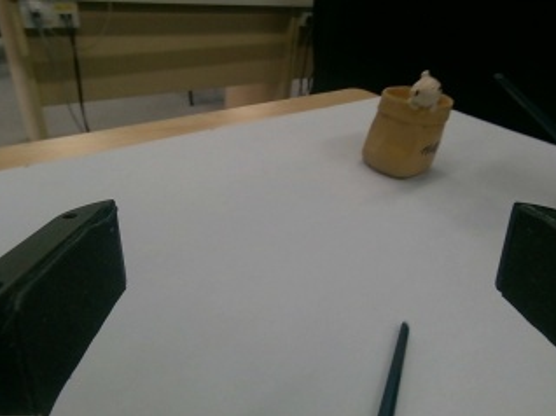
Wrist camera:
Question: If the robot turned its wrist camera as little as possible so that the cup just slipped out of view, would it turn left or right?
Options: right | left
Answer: left

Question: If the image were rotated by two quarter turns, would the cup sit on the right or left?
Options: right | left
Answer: left

